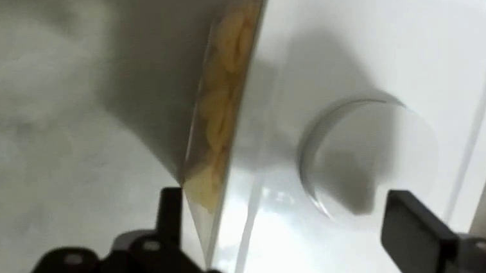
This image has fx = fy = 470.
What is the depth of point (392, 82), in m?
0.17
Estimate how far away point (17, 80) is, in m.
0.32
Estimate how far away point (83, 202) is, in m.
0.35
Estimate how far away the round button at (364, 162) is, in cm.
17.3
